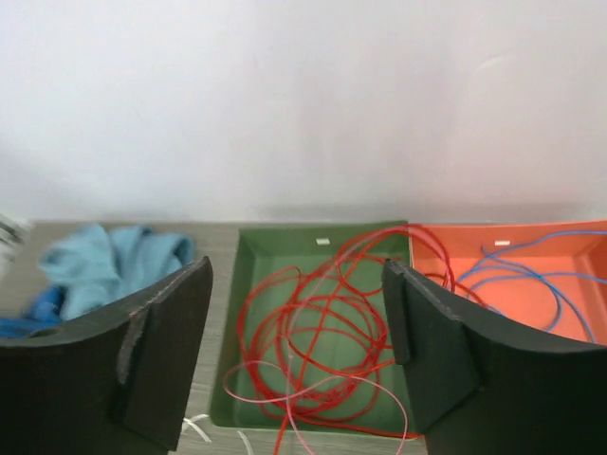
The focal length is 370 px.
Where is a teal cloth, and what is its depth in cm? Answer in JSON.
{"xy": [101, 265], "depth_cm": 39.4}
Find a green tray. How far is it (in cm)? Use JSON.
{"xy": [268, 250], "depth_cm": 44.5}
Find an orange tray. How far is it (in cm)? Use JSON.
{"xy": [525, 300], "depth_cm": 36.9}
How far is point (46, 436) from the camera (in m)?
0.061
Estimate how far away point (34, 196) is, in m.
0.521
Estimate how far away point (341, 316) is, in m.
0.400
